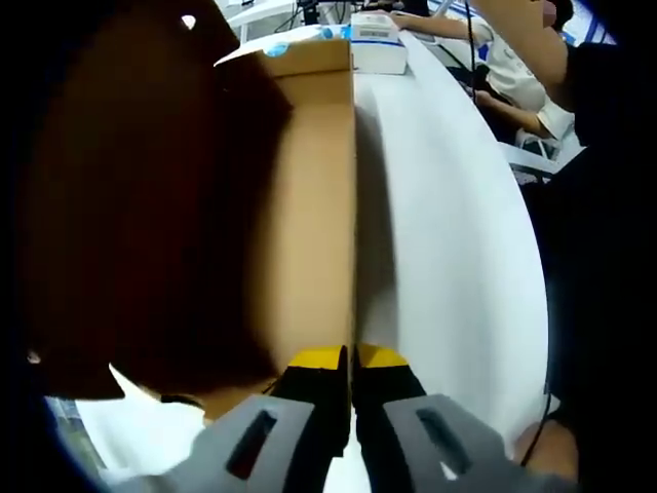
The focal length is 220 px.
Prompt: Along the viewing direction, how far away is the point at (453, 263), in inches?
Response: 6.5

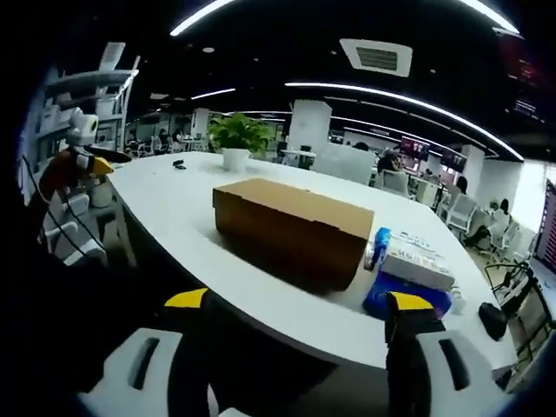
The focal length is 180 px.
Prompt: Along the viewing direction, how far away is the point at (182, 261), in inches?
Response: 10.2

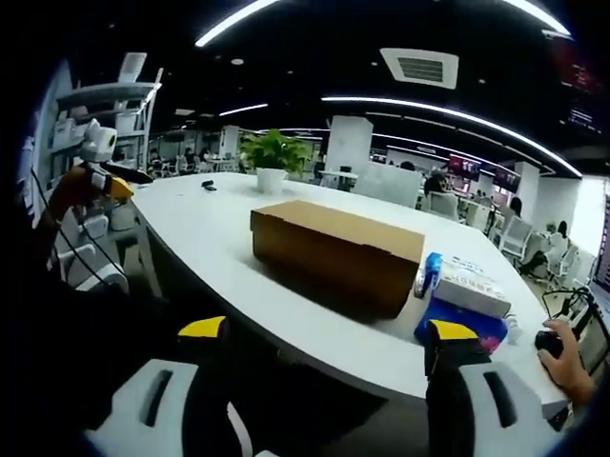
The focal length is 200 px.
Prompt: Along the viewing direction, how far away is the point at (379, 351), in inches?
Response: 8.1

